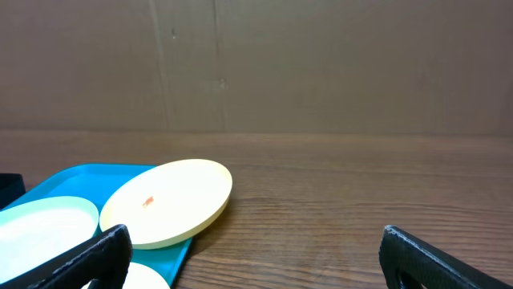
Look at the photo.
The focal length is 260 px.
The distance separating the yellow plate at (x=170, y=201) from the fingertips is 13 inches.
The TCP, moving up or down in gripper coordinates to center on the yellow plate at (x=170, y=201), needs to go 7 inches down.
